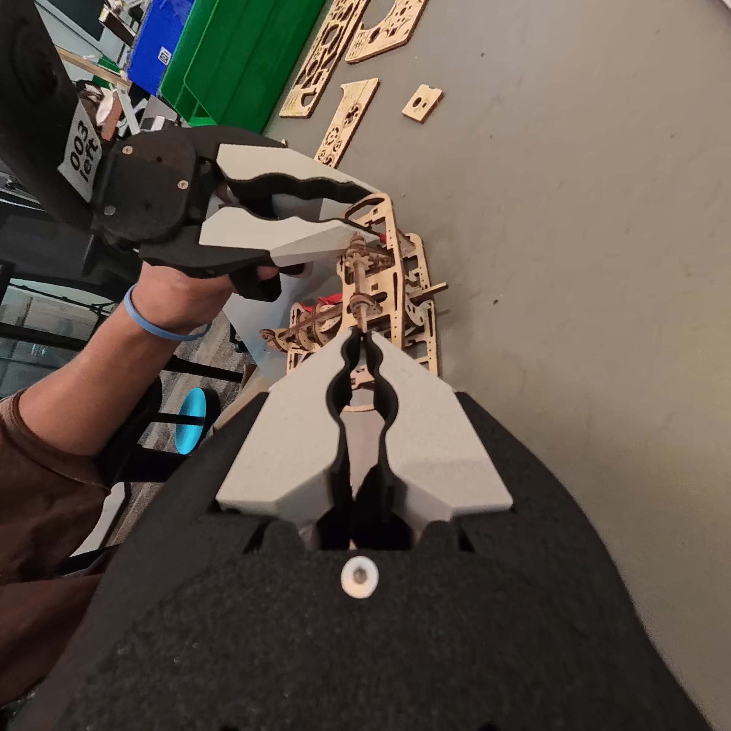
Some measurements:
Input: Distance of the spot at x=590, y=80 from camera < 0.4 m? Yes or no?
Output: yes
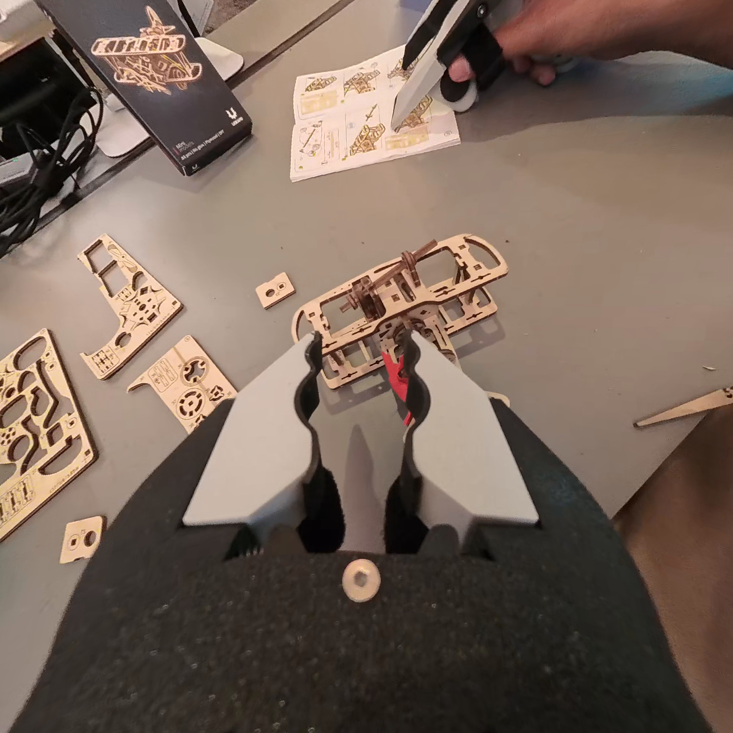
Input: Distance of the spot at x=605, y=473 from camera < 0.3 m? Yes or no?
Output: yes
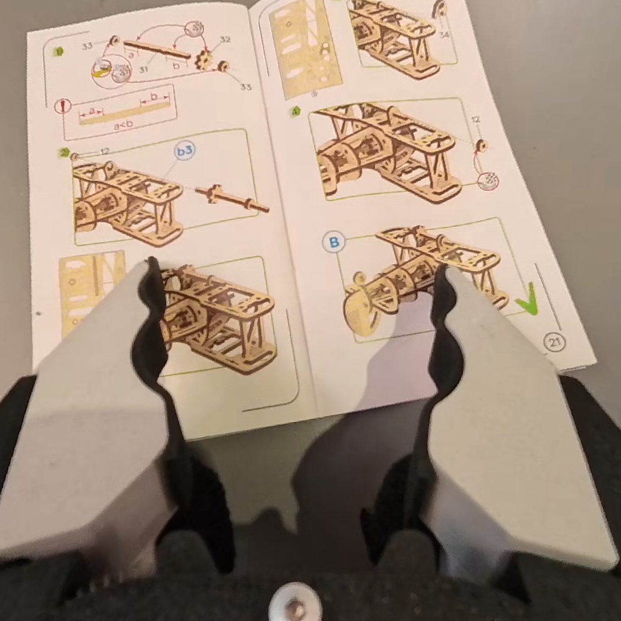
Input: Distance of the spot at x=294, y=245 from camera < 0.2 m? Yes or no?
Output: yes
